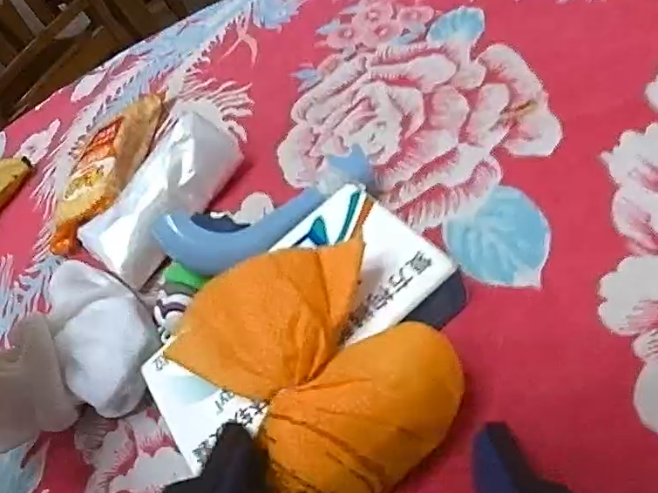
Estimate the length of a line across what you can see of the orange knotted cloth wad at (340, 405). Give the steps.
Actual size ≈ 6.5 cm
Edges: (255, 256), (389, 490)
Apparent size = sqrt((389 - 255)^2 + (490 - 256)^2) = 270 px
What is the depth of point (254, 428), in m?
0.130
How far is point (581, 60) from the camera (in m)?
0.186
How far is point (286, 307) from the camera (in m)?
0.123
